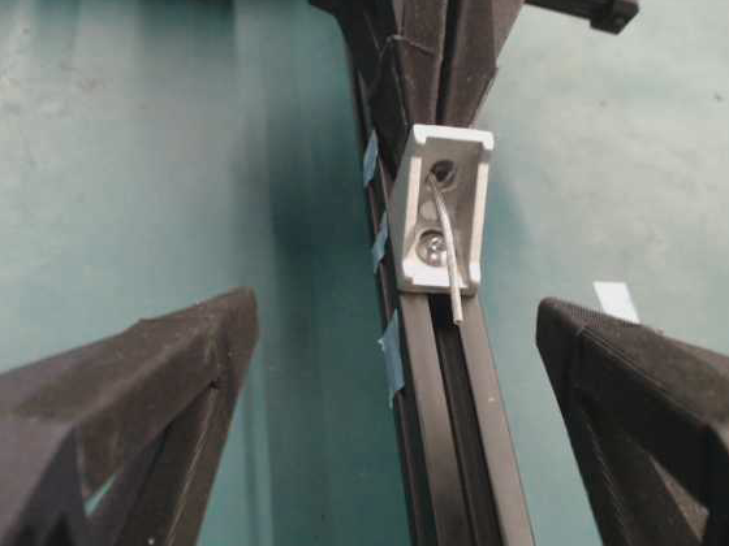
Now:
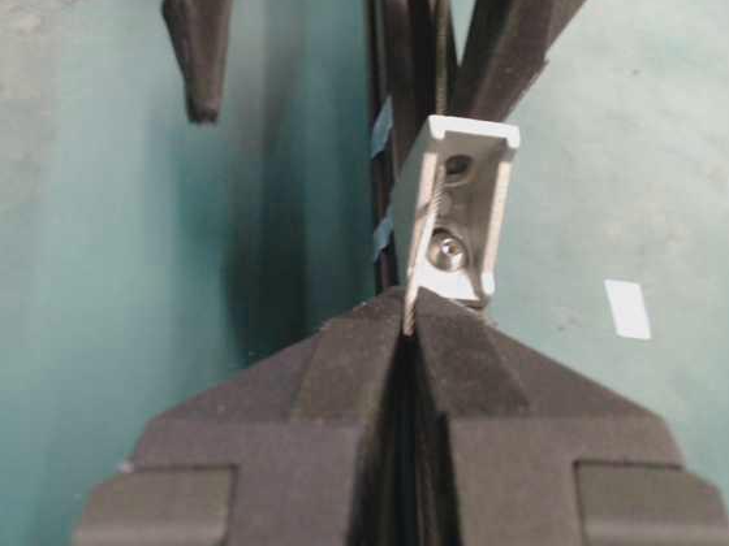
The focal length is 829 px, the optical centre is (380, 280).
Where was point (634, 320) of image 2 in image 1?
[624, 314]
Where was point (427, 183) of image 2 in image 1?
[415, 185]
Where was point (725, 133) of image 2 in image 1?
[692, 148]
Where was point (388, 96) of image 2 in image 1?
[373, 130]
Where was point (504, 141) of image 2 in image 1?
[480, 144]
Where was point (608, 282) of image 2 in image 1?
[597, 284]
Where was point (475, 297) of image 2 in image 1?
[465, 285]
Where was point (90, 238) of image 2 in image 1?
[121, 280]
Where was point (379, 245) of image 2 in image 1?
[377, 257]
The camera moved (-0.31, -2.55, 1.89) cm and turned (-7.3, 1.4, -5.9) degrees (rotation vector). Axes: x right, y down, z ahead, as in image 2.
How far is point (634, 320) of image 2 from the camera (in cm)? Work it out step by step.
Match in image 1: (624, 314)
Lens distortion: small
With the camera's turn undone = (624, 314) rotated by (7.3, -1.4, 5.9) degrees = (603, 232)
Parallax in y = 232 − 320 = -88 px
Pixels from centre = 232 − 280 = -48 px
Depth = (focal length × move down − pixels from centre × move ahead) / parallax = (829 × (-2.55) − (-48) × 1.89) / (-88) = (-2113.95 − (-90.72)) / (-88) = -2023.23 / (-88) = 23.0 cm
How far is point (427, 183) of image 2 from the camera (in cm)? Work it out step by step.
Match in image 1: (415, 185)
Lens distortion: small
With the camera's turn undone = (415, 185) rotated by (7.3, -1.4, 5.9) degrees = (411, 79)
Parallax in y = 79 − 183 = -104 px
Pixels from centre = 79 − 280 = -201 px
Depth = (focal length × move down − pixels from centre × move ahead) / parallax = (829 × (-2.55) − (-201) × 1.89) / (-104) = (-2113.95 − (-379.89)) / (-104) = -1734.06 / (-104) = 16.7 cm
